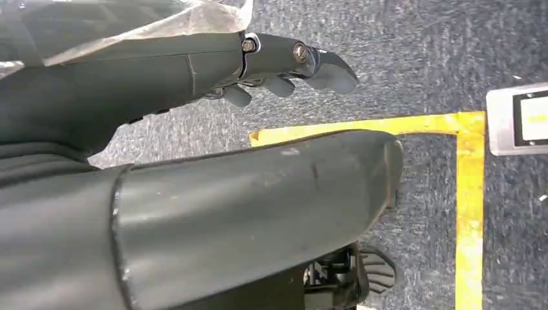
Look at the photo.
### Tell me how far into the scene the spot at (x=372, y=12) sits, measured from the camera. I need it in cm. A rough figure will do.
60 centimeters.

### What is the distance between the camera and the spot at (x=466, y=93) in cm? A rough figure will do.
53 centimeters.

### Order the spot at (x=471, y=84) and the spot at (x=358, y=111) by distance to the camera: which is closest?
The spot at (x=471, y=84).

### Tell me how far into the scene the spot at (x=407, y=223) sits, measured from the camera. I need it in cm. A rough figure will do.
59 centimeters.

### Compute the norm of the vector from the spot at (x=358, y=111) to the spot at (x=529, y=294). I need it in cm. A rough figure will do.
47 centimeters.

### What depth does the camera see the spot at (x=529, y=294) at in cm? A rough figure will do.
50 centimeters.

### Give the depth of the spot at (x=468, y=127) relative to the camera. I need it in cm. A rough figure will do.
53 centimeters.

